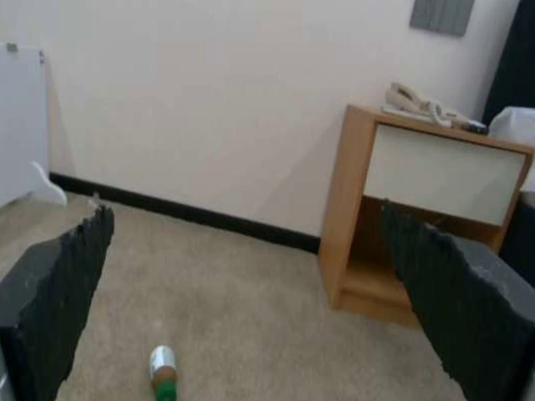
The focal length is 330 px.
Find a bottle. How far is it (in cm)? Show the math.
Location: (162, 376)
Endpoints: (150, 379), (177, 377)
Apparent size = √((177 − 150)² + (379 − 377)²) = 27 px
Physical size ≈ 5.1 cm
Depth = focal length × physical size / apparent size = 330 × 5.1 / 27 = 62.3 cm
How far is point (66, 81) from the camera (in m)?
1.244
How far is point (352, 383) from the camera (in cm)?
75.3
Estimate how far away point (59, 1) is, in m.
1.171
